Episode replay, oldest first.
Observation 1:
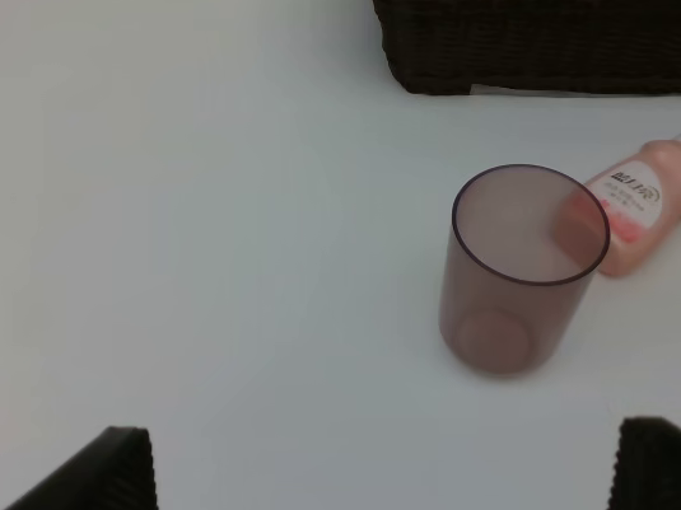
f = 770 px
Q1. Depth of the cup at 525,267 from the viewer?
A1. Roughly 38.0 centimetres.

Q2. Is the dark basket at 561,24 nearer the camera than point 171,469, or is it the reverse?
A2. Point 171,469.

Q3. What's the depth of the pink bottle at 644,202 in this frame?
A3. Roughly 41.8 centimetres.

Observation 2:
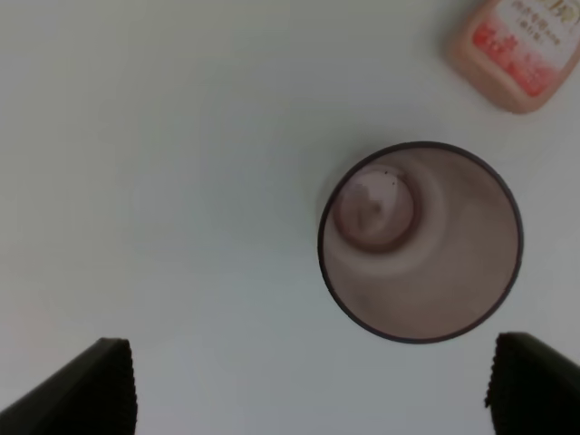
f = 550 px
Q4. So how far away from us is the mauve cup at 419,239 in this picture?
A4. Roughly 27.7 centimetres.

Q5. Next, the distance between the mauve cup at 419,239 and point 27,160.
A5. Roughly 20.0 centimetres.

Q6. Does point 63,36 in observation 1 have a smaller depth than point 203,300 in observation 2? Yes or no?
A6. No.

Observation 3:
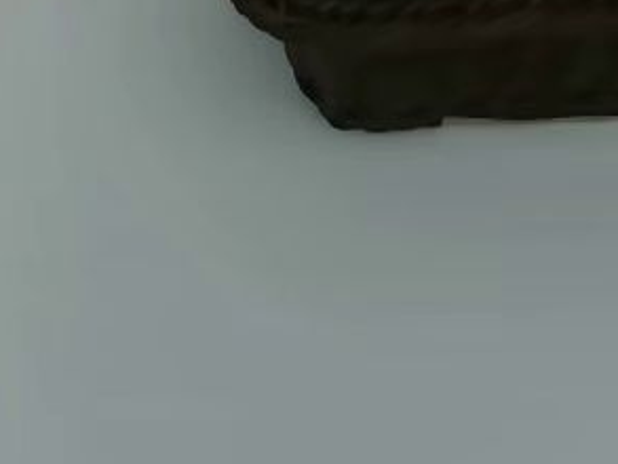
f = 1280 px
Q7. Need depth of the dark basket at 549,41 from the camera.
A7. Roughly 44.1 centimetres.

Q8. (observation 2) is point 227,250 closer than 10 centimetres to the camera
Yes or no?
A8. No.

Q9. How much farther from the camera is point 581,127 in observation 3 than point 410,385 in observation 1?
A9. 12.3 centimetres.

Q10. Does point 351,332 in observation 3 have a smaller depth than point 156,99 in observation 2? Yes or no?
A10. No.

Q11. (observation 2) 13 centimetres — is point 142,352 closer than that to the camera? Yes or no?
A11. No.

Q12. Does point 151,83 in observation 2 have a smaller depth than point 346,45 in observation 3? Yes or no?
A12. Yes.

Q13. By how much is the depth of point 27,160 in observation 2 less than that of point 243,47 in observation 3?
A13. 25.5 centimetres.

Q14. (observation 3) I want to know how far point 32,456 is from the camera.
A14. Roughly 45.0 centimetres.

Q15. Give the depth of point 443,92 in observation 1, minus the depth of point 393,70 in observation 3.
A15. 6.9 centimetres.

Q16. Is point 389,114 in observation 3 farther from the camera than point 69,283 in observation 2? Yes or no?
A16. Yes.

